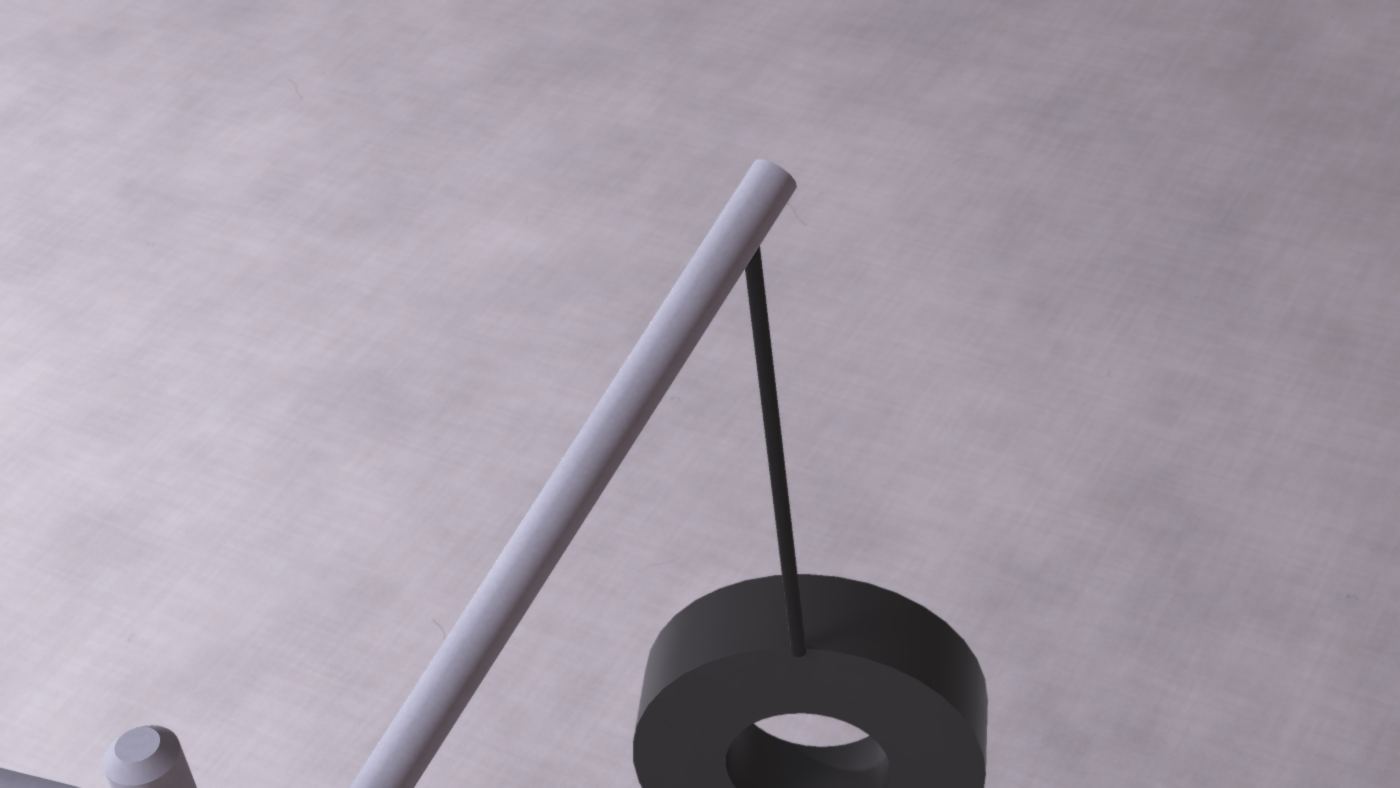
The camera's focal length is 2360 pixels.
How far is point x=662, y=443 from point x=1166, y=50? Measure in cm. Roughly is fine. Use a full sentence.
A string stretched from point x=662, y=443 to point x=1166, y=50 would measure 31 centimeters.
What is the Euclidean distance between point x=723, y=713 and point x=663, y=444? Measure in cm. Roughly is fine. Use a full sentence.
The direct distance between point x=723, y=713 and point x=663, y=444 works out to 39 centimeters.
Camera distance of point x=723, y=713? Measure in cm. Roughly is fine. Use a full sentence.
From the viewpoint of this photo, point x=723, y=713 is 45 centimeters away.
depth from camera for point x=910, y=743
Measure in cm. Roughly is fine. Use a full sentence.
The distance between the camera and point x=910, y=743 comes out to 45 centimeters.
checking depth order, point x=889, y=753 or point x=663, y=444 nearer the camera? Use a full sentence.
Comparing point x=889, y=753 with point x=663, y=444, the nearer to the camera is point x=889, y=753.
